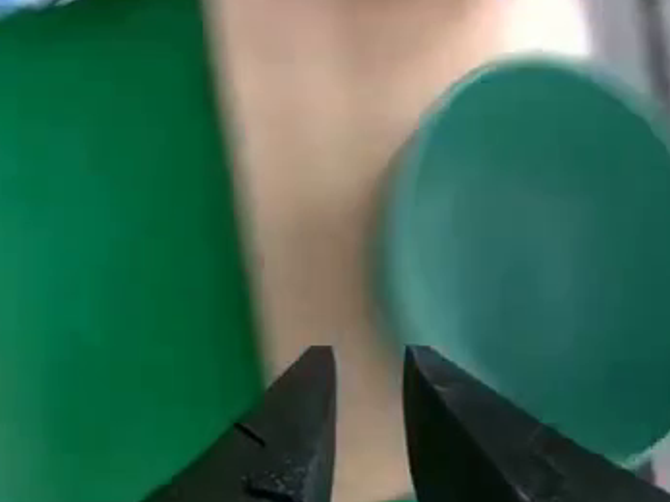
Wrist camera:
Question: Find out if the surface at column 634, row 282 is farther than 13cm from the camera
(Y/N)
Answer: Y.

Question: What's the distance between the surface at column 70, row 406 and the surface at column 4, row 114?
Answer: That's roughly 12.7cm.

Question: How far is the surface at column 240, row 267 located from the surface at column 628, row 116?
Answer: Somewhere around 17.5cm.

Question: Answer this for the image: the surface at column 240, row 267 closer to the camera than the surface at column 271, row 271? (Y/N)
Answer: N.

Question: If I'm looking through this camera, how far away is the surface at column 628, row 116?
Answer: About 24.5cm from the camera.

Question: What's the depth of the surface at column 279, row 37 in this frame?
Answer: About 26.9cm from the camera.

